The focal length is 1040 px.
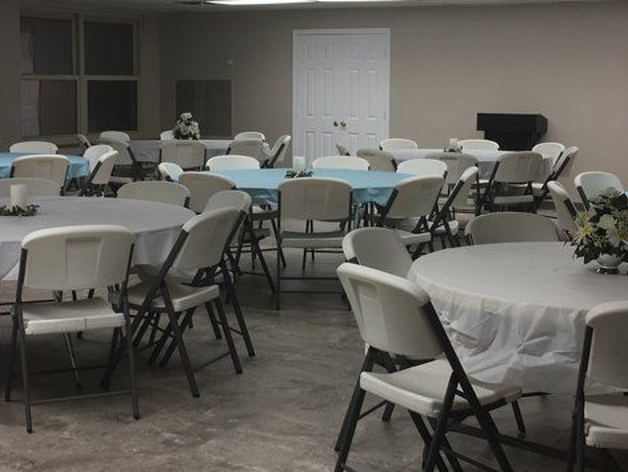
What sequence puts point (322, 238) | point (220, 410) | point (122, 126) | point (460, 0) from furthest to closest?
point (122, 126)
point (460, 0)
point (322, 238)
point (220, 410)

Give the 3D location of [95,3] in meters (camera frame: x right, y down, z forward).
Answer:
(-2.79, -2.97, 13.17)

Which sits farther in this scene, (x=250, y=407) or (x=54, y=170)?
(x=54, y=170)

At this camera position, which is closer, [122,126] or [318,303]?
[318,303]

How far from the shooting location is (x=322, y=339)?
5.88 m

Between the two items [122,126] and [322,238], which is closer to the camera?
[322,238]

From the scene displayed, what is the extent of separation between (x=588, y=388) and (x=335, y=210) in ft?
10.4

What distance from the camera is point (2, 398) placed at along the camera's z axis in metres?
4.75

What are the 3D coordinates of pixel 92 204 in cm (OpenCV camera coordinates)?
(-121, -17, 566)

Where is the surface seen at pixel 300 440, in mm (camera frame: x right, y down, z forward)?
(-54, 829, 4212)

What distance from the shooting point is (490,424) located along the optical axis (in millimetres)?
3367

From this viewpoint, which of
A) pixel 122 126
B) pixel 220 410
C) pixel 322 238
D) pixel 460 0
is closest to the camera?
pixel 220 410

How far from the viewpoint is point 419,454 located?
407 centimetres

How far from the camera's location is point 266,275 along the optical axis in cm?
690

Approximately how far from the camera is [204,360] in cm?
539

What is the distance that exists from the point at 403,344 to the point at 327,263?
507 cm

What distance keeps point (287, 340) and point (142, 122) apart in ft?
31.8

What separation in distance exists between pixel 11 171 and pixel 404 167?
127 inches

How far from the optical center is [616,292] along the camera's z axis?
350 cm

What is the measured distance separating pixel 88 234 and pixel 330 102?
33.6ft

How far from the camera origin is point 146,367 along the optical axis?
5.26m

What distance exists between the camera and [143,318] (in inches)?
209

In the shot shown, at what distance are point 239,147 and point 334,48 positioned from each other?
11.8 ft
